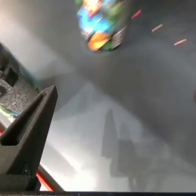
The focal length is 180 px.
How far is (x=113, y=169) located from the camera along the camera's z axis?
25.4 centimetres

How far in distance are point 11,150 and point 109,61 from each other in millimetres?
281

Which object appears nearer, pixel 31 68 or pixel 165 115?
pixel 165 115

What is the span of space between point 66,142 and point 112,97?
0.340 feet

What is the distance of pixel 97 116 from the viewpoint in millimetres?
290

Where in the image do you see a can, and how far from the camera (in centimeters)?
[102,22], 28.5 centimeters

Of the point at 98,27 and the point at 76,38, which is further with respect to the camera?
the point at 76,38

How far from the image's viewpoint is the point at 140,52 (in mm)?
341

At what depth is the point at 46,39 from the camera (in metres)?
0.37

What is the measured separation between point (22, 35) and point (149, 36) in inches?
10.31

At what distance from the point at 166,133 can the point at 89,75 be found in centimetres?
16.6

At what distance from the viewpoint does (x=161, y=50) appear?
33.9 cm

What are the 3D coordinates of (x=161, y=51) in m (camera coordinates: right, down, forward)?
(0.125, -0.092, 0.339)

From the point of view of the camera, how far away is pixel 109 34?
306 millimetres

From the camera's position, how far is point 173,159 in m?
0.25

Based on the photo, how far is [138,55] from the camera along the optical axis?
339 millimetres

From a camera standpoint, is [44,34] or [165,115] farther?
[44,34]

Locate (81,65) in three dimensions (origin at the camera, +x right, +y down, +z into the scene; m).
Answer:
(-0.029, -0.062, 0.337)
